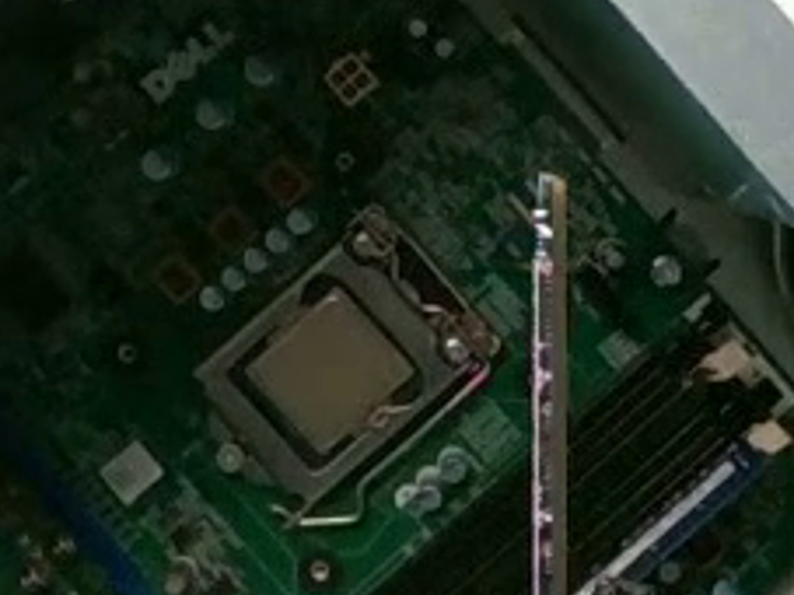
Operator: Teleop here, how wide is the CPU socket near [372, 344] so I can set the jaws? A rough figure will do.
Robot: Approximately 7 cm
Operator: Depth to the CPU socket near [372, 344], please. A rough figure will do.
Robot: Approximately 35 cm
